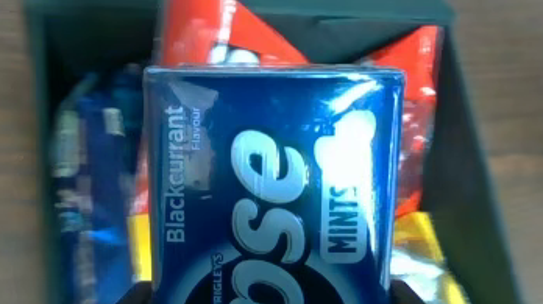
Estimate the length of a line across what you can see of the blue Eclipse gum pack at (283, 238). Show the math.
True size: about 3.5 cm
Opposite edges: (153, 238), (390, 238)
Size in the image = 390 - 153 = 237 px
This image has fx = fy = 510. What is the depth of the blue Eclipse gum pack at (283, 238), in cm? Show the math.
Distance from the camera = focal length * true size / size in the image = 510 * 3.5 / 237 = 7.5 cm
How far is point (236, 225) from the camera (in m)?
0.074
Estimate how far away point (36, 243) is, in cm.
23.4
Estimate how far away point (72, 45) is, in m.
0.202
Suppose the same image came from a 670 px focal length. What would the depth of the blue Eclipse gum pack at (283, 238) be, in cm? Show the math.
Distance from the camera = focal length * true size / size in the image = 670 * 3.5 / 237 = 9.9 cm
